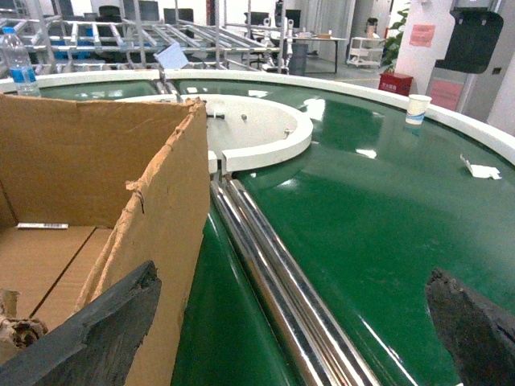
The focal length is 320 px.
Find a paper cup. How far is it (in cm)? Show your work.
Location: (415, 108)
Endpoints: (415, 125), (420, 94)
Apparent size = √((420 - 415)² + (125 - 94)²) = 31 px
Actual size ≈ 10.5 cm
Depth = focal length · actual size / apparent size = 320 · 10.5 / 31 = 108.4 cm
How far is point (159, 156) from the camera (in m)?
0.224
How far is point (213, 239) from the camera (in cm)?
48.5
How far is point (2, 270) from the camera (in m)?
0.384
